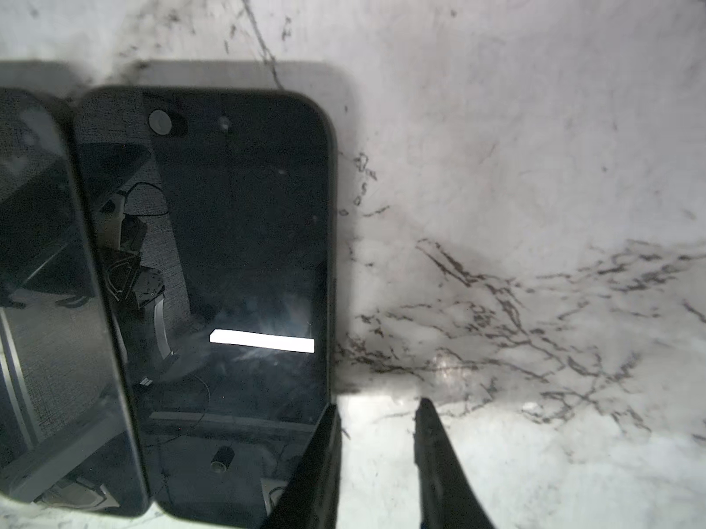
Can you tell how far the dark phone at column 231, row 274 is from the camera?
91 mm.
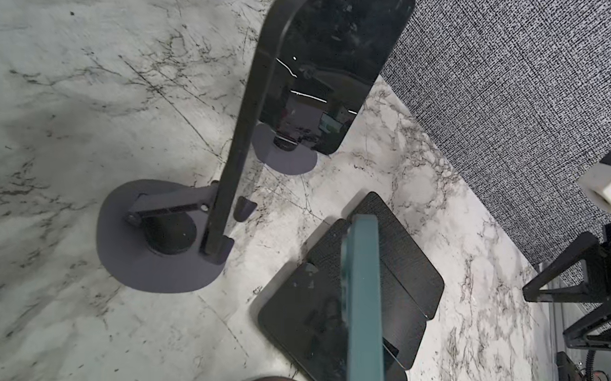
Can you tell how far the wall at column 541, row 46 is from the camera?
513 mm.
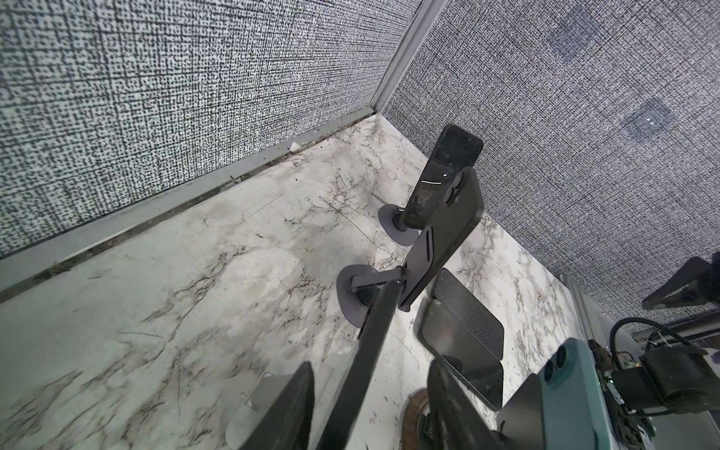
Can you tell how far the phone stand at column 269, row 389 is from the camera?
213 mm.
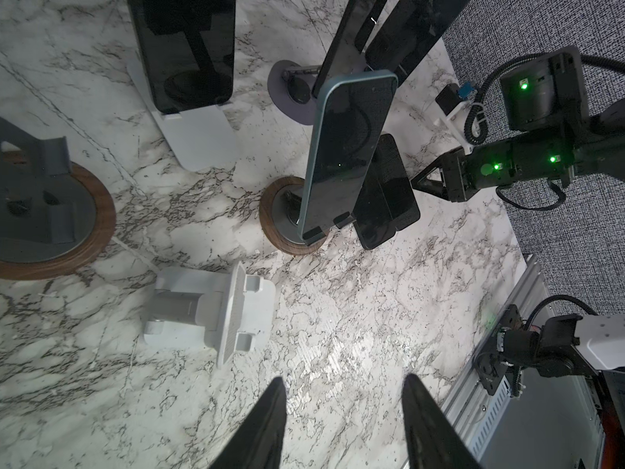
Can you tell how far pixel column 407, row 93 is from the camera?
494 mm.
